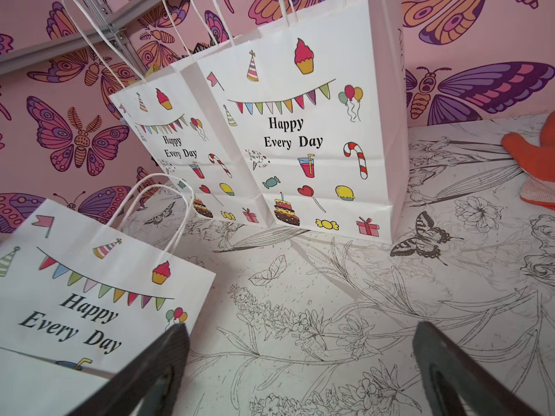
[request] How far forward along the gripper's pointing direction does the standing bags @ (297, 137) sit relative to the gripper's fingertips?
A) 22.1 centimetres
B) 41.0 centimetres
C) 12.0 centimetres
D) 6.5 centimetres
[reply] A
[request] Is the standing bags @ (297, 137) within 2 centimetres of the gripper's line of approach?
A) No
B) Yes
[reply] A
[request] The paper bag @ (80, 287), relative to the gripper: left side or right side?
A) left
B) right
[reply] A
[request] Would the gripper still be short of the paper bag @ (80, 287) after advancing 5 centimetres in the direction it points?
A) Yes
B) No
[reply] A
